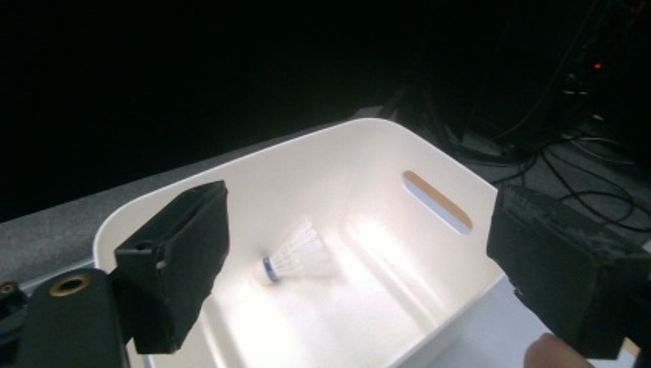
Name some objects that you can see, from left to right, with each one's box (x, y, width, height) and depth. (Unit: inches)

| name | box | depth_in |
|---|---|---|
| white plastic bin | [94, 118, 408, 250] | 13.7 |
| white shuttlecock | [256, 221, 77, 64] | 14.6 |

